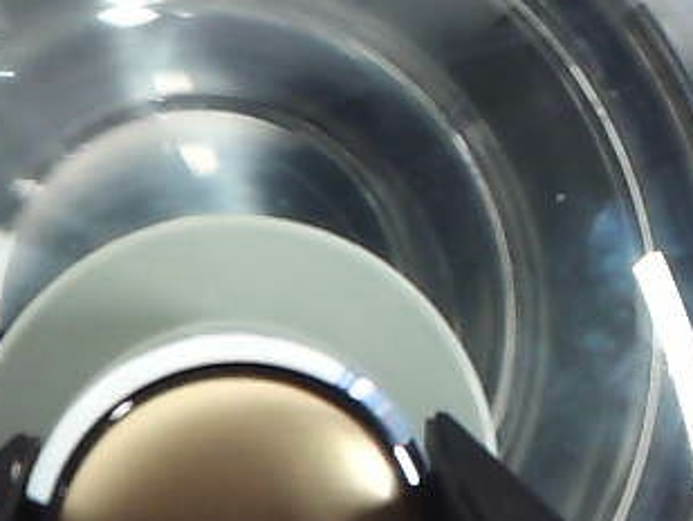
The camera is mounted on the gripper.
Question: Compare the depth of point (88, 230) and point (678, 288); which is closer to the camera?
Answer: Point (678, 288)

Question: What depth would a depth sensor at the camera report for point (494, 93)? [mm]
Answer: 265 millimeters

Question: Point (395, 400) — depth? [mm]
Answer: 131 millimeters

Question: Measure how far point (575, 510) and point (678, 288) are from each other. [mm]
Answer: 64 millimeters

